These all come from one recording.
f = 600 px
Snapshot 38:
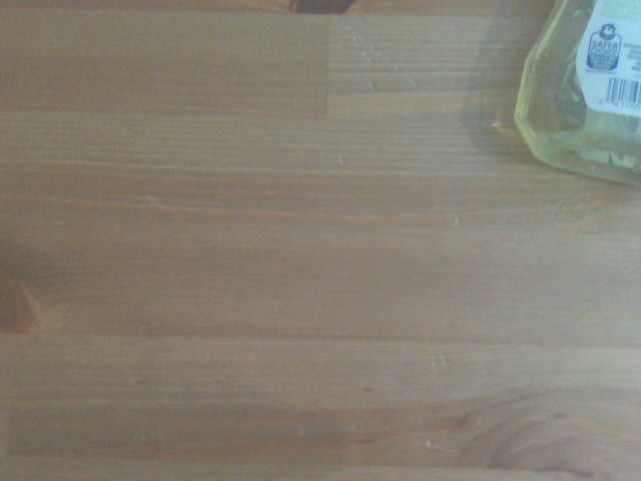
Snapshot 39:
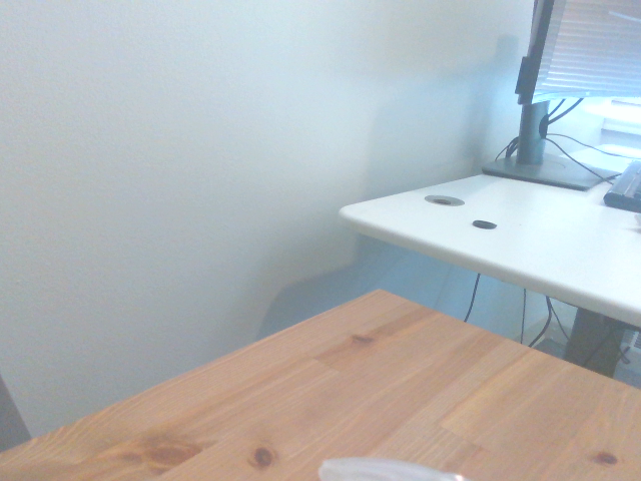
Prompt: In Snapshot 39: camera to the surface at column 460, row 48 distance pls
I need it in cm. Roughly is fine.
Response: 114cm.

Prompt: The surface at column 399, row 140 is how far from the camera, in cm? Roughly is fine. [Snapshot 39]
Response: 109cm.

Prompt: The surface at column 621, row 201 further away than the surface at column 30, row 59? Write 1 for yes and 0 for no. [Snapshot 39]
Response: 1

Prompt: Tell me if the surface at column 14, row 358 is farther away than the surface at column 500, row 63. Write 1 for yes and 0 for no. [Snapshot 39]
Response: 0

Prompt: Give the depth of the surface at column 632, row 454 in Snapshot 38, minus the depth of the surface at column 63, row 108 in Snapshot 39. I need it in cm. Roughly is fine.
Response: -40cm.

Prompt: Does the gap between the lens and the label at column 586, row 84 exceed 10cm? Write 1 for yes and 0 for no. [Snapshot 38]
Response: 1

